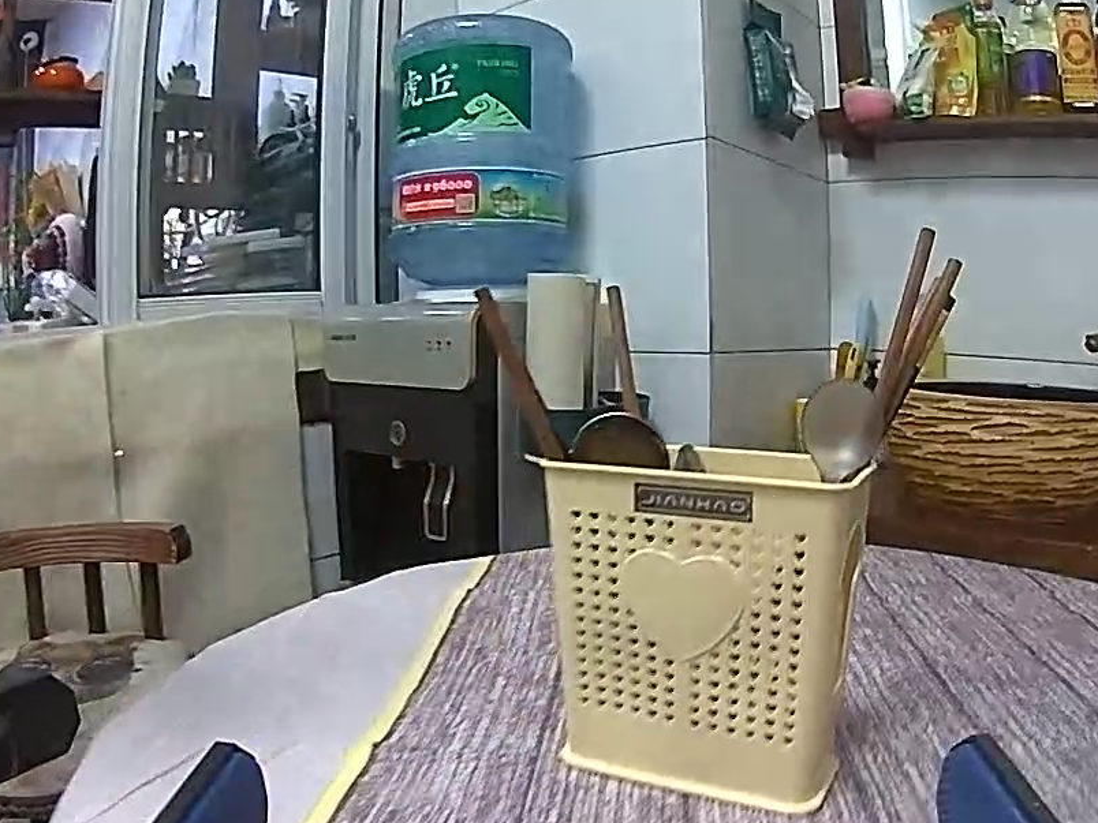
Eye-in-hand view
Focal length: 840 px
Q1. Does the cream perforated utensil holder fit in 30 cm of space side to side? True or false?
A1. true

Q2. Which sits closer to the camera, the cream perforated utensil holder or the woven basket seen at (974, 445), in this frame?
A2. the cream perforated utensil holder

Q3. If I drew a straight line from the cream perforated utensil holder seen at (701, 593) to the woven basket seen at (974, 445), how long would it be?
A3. 66.0 cm

